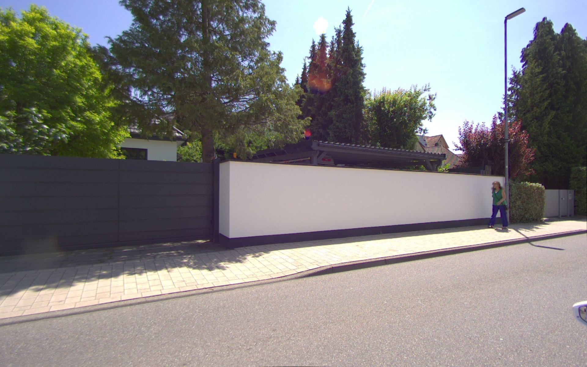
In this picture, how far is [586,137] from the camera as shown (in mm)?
19982

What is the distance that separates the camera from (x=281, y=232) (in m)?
7.17

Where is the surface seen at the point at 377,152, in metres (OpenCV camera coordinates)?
(2.70, -1.06, 10.01)

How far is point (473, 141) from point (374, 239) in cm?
893

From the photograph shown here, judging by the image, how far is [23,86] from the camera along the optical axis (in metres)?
10.2

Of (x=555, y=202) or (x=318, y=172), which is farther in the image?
(x=555, y=202)

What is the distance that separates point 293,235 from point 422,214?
4894mm

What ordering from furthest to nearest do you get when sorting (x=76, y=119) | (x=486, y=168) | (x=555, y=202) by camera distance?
(x=555, y=202) > (x=486, y=168) > (x=76, y=119)

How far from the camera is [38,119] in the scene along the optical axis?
9.70m

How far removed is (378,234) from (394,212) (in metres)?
1.16

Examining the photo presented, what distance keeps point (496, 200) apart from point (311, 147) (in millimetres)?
7025

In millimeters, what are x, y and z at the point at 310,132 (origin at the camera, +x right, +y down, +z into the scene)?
(981, -3418, 20209)

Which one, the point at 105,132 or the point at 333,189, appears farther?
the point at 105,132

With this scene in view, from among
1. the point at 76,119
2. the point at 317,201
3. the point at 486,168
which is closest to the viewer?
the point at 317,201

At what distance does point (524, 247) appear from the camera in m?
7.82

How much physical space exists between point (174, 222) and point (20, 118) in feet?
30.5

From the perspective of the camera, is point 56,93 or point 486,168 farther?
point 486,168

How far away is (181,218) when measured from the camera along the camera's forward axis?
6.82m

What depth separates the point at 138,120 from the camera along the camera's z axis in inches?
277

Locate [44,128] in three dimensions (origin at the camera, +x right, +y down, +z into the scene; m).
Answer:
(-8.07, -1.76, 9.66)

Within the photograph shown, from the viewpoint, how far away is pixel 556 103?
19.9 meters

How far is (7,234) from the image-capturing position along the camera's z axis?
17.5 feet

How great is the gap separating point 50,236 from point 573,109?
27.7 meters
